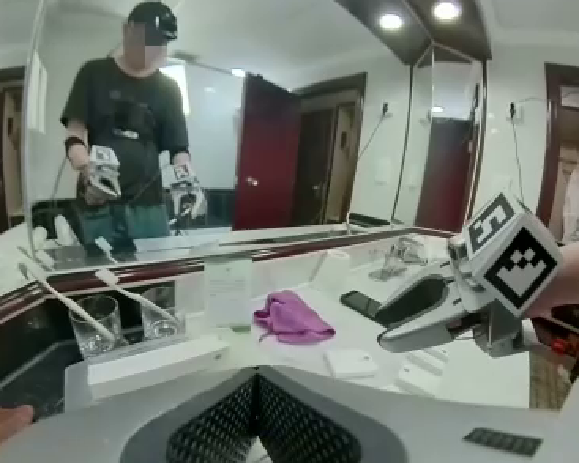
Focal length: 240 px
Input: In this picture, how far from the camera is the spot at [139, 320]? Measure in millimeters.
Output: 372 millimeters.
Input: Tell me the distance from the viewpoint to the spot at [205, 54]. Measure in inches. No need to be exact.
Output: 66 inches.
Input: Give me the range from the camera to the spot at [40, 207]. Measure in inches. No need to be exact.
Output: 40 inches.
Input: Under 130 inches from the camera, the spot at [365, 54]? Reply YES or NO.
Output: YES.
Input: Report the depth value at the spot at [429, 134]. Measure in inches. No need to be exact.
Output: 50 inches.
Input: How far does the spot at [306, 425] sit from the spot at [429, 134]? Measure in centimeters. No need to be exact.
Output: 159 centimeters.
